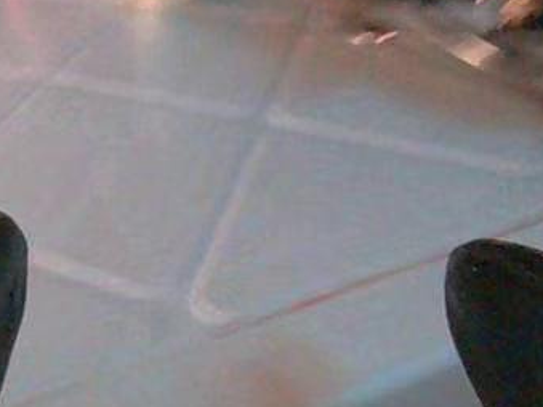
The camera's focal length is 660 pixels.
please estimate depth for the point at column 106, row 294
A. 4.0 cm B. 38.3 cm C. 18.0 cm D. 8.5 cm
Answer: C
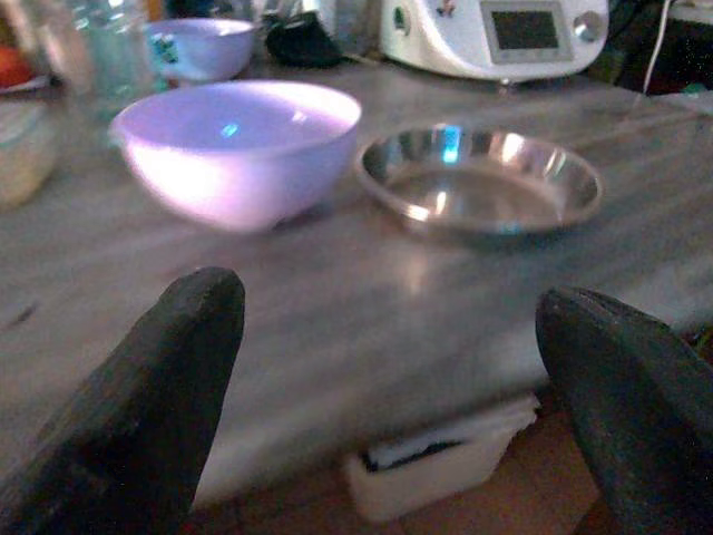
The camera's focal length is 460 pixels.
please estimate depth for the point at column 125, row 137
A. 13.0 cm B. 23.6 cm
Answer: B
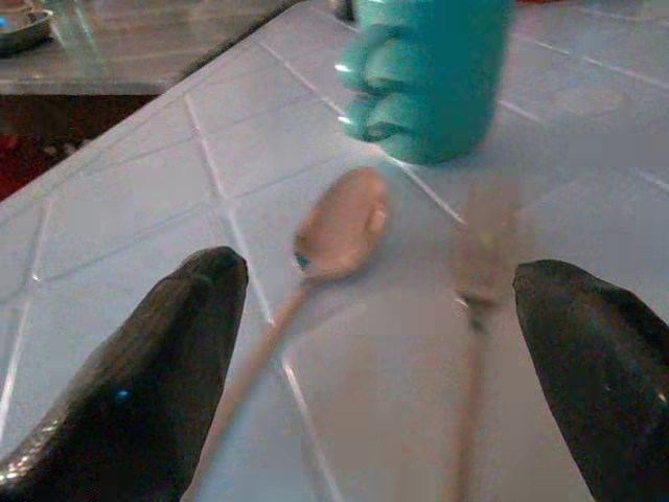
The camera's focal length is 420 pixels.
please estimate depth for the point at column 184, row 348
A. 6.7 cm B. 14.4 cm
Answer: A
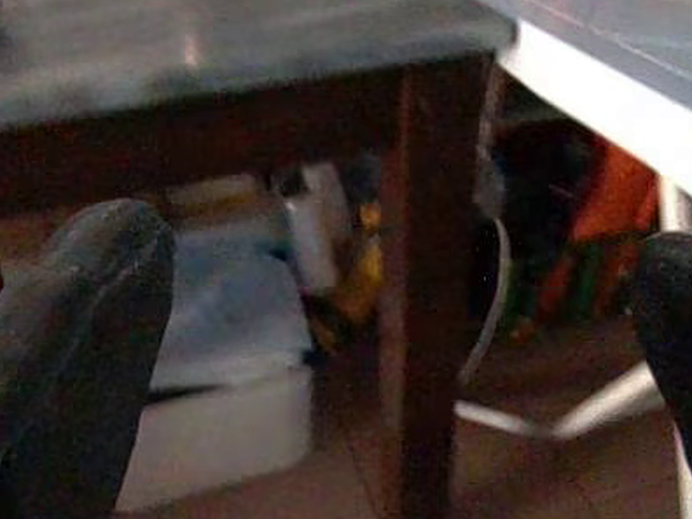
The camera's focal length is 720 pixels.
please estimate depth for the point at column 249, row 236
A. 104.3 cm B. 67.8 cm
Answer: A
